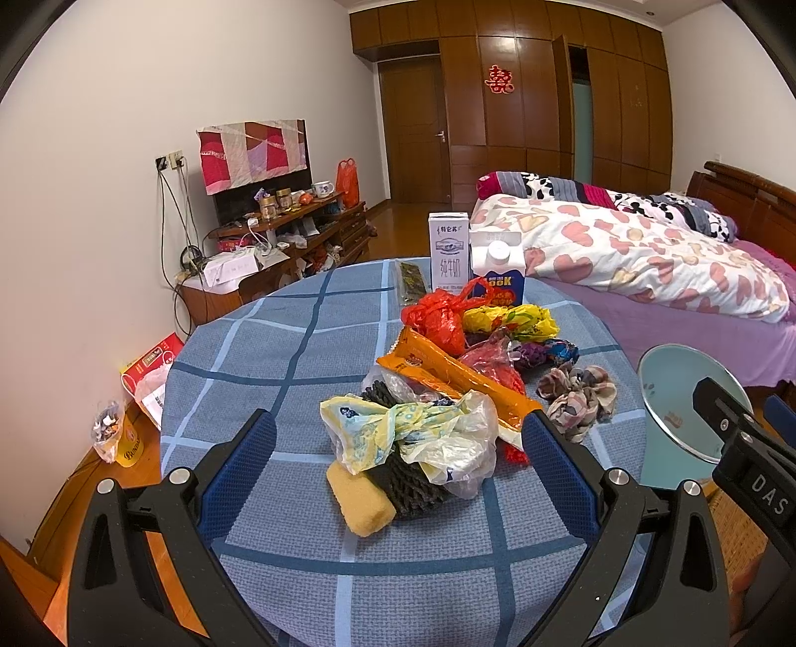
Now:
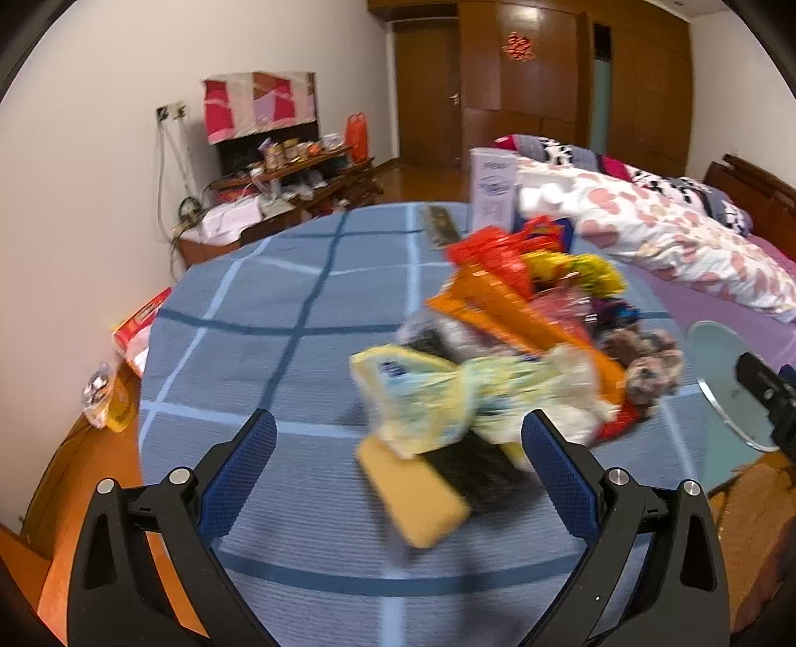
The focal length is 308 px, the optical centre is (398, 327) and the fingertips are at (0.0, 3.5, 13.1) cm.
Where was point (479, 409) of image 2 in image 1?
[399, 440]
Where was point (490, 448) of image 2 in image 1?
[409, 468]
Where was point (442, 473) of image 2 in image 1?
[381, 486]
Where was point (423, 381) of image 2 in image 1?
[366, 421]
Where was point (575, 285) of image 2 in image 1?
[506, 336]
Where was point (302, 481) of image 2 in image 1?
[286, 493]
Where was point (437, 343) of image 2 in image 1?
[383, 392]
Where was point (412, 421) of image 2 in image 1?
[357, 449]
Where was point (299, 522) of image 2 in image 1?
[283, 521]
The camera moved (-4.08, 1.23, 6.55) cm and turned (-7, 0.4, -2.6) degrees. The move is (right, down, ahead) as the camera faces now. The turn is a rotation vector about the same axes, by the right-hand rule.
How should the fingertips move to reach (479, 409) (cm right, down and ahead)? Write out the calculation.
In image 1: (399, 440)
Lens distortion: small
With the camera's turn undone = (399, 440) rotated by (7, -0.4, 2.6) degrees = (393, 399)
Shift in x = 393 - 479 = -86 px
Pixels from centre = 393 - 398 = -5 px
Depth = (focal length × move right - pixels from centre × move ahead) / shift = (308 × (-4.08) - (-5) × 6.55) / (-86) = (-1256.64 - (-32.75)) / (-86) = -1223.89 / (-86) = 14.2 cm
Right of the camera ≈ 4.0 cm
Down from the camera ≈ 4.0 cm
From the fingertips = (right, down, depth) - fingertips = (4.0, 4.0, 14.2) - (0.0, 3.5, 13.1) = (4.0, 0.5, 1.1) cm
Would closing now pinch that exact spot? maybe
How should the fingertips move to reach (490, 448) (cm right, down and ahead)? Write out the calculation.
In image 1: (409, 468)
Lens distortion: too large to triangulate
Depth ≈ 14.6 cm
Right of the camera ≈ 4.8 cm
Down from the camera ≈ 6.3 cm
From the fingertips = (right, down, depth) - fingertips = (4.8, 6.3, 14.6) - (0.0, 3.5, 13.1) = (4.8, 2.8, 1.5) cm
Would closing now pinch that exact spot? no
